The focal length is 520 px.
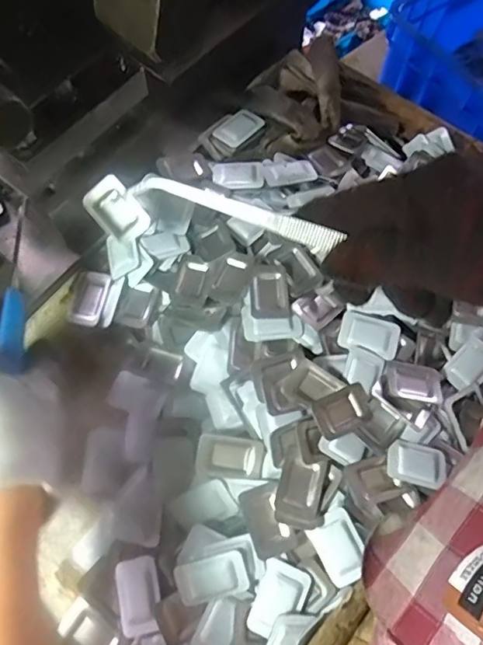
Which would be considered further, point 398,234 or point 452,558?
point 398,234

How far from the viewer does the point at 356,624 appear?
0.293 m

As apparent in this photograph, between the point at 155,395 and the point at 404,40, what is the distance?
0.505m

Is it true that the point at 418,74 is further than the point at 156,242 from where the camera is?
Yes

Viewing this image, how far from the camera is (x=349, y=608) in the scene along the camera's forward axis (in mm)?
292

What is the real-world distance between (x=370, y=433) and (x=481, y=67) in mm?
612

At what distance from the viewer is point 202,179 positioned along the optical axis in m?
0.407

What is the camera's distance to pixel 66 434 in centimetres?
35.3

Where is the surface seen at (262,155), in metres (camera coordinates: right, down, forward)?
(0.017, -0.133, 0.411)

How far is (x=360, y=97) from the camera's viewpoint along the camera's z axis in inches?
18.02

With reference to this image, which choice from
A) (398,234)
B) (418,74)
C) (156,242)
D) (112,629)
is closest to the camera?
(398,234)

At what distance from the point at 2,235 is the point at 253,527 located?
0.899 ft

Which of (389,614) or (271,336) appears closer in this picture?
(389,614)

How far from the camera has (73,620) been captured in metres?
0.307

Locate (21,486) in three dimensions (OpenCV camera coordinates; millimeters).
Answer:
(-95, 70, 222)

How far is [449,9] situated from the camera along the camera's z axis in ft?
2.189

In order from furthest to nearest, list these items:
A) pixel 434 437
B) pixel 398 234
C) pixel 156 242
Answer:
pixel 156 242 → pixel 434 437 → pixel 398 234

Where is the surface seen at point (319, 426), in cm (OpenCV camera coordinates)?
(4.8, 6.4, 31.7)

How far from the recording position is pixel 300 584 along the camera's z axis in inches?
11.80

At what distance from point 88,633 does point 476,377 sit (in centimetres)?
29.9

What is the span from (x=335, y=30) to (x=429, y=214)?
1327 mm

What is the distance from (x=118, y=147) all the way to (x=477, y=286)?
0.262 metres

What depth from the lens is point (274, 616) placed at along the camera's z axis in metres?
0.295
